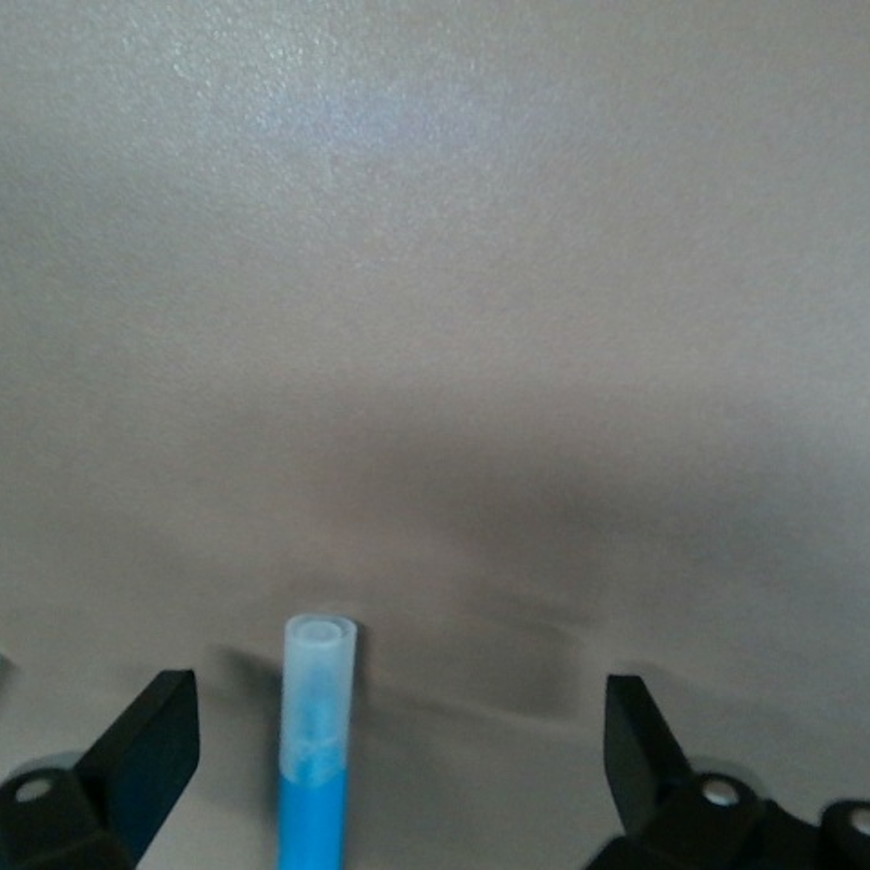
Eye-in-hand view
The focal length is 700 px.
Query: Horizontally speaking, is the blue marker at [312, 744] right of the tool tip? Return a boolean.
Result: False
